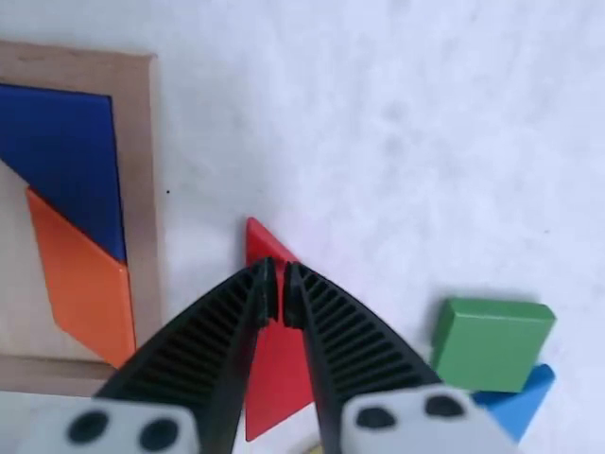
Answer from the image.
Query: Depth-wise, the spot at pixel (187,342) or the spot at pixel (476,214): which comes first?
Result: the spot at pixel (187,342)
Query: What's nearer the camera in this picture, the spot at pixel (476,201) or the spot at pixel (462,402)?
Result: the spot at pixel (462,402)
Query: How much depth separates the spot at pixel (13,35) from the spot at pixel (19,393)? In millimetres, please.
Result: about 60 millimeters
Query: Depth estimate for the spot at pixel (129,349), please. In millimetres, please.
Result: about 146 millimeters
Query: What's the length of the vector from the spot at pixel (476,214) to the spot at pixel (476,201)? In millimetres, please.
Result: about 4 millimeters
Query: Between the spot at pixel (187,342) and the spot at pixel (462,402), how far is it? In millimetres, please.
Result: about 58 millimeters
